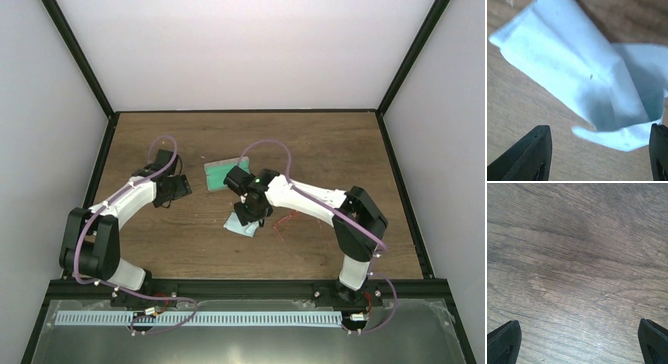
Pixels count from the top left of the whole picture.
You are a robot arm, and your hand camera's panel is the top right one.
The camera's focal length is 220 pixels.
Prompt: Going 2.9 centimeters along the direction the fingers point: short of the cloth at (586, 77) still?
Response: yes

